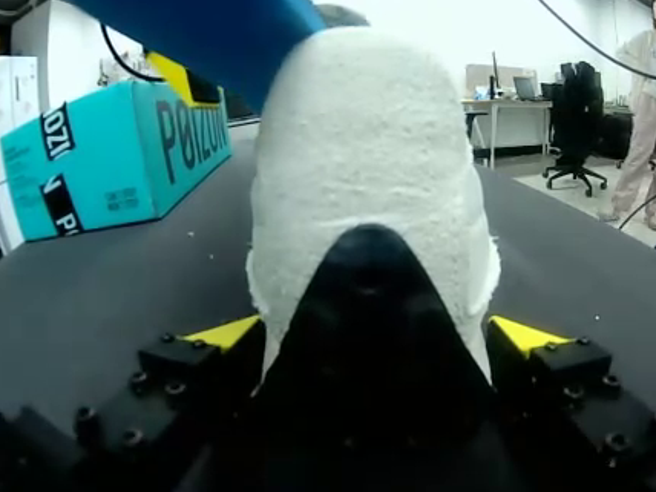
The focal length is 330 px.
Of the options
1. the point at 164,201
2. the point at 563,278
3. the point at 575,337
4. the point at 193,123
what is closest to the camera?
the point at 575,337

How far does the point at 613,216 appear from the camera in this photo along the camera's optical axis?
1601 millimetres

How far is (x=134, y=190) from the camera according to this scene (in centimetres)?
31.2

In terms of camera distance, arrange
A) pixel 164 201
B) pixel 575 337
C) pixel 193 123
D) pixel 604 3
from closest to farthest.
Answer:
1. pixel 575 337
2. pixel 164 201
3. pixel 193 123
4. pixel 604 3

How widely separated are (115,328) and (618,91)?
17.076 feet

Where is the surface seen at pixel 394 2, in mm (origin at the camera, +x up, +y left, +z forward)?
(2353, -578, 2435)

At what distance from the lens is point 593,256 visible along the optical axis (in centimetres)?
16.2

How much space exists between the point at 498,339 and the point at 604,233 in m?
0.19

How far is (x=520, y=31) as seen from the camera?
2543 millimetres

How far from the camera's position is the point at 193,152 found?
1.473 feet

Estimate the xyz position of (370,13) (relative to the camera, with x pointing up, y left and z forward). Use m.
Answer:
(2.212, -0.338, 2.486)

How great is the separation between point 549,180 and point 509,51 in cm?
163.7

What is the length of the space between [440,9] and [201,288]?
3.50 metres

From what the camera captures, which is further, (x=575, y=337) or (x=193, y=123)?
(x=193, y=123)

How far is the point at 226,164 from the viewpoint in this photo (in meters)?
0.57

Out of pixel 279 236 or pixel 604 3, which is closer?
pixel 279 236

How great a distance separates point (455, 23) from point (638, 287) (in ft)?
11.49

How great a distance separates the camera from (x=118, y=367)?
0.14 meters

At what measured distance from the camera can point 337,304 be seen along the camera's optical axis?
0.228ft

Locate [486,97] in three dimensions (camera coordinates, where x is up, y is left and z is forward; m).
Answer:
(1.398, -1.485, 2.560)

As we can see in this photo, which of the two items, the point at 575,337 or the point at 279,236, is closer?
the point at 279,236

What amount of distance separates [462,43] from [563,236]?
3406 mm

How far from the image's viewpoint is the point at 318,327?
0.07 metres
